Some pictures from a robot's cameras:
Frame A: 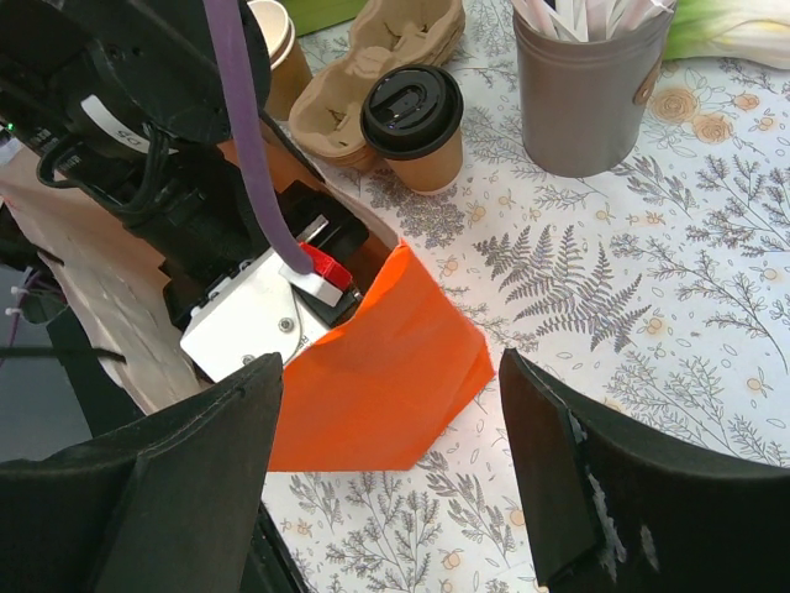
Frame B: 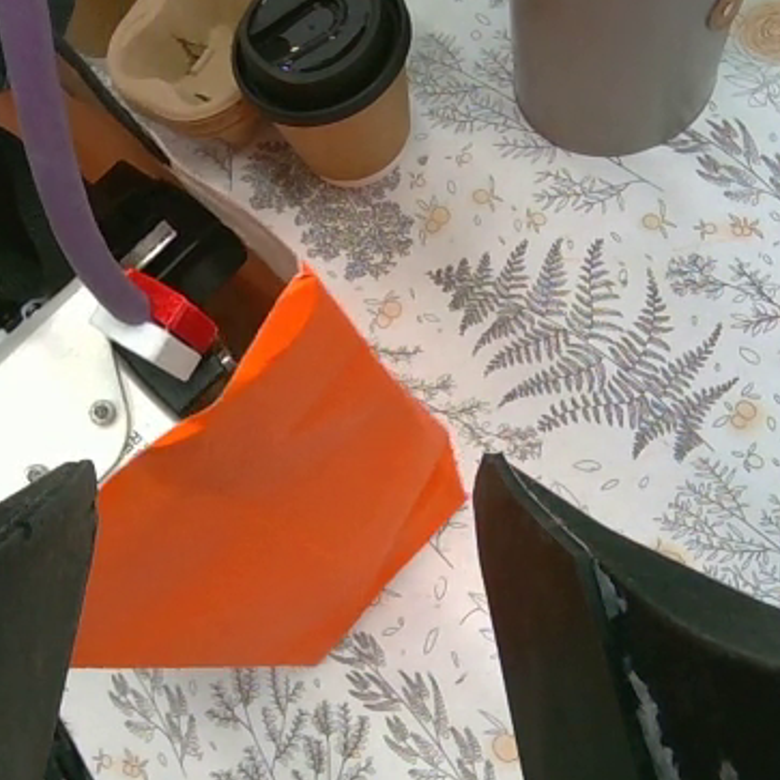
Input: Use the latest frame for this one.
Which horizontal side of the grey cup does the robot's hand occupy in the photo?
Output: Left
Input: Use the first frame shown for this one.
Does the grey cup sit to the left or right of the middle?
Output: Right
